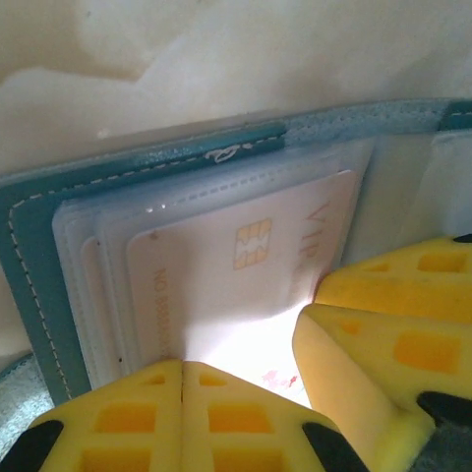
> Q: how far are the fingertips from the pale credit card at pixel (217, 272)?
Close to 3.0 centimetres.
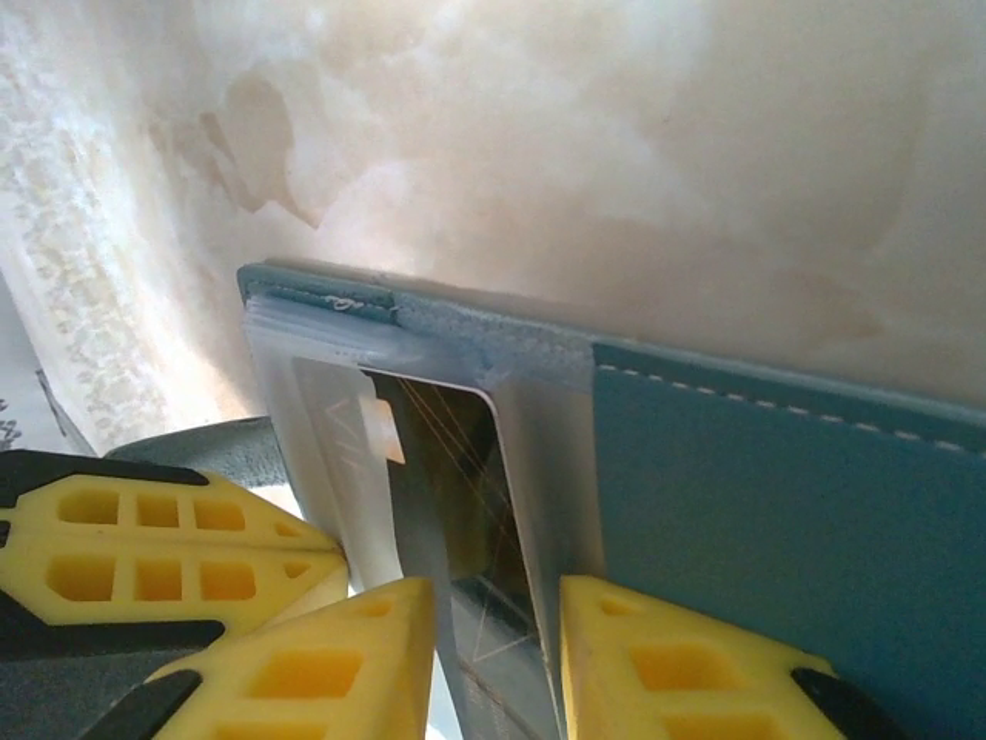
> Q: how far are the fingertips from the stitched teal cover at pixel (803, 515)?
Close to 4.9 centimetres.
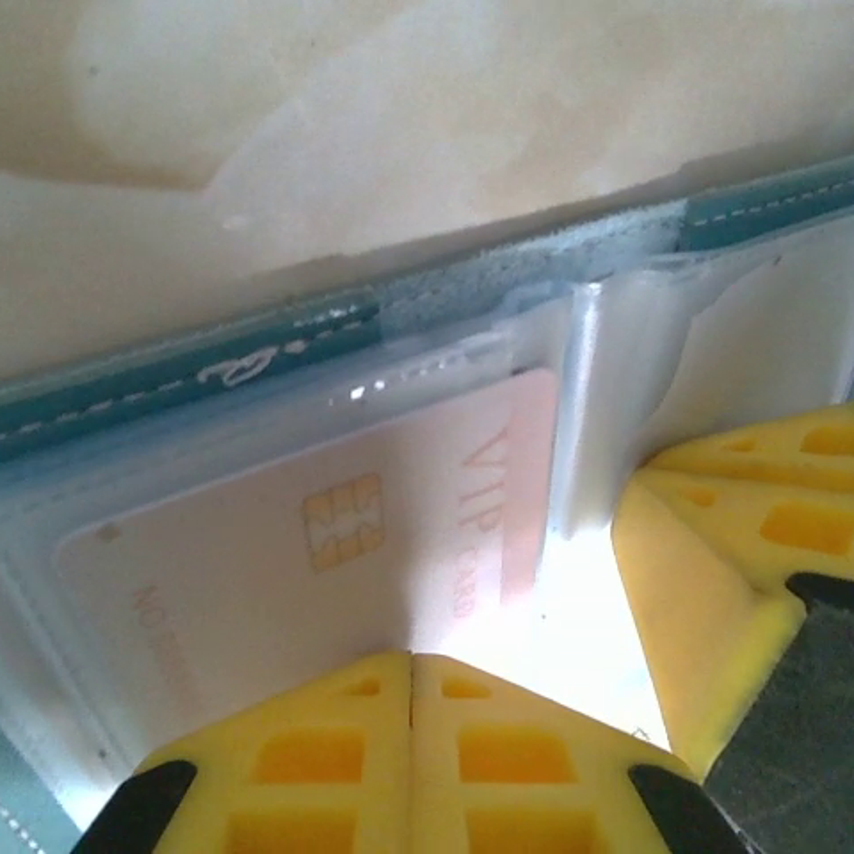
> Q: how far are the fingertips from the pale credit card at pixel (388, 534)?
Close to 2.4 centimetres.
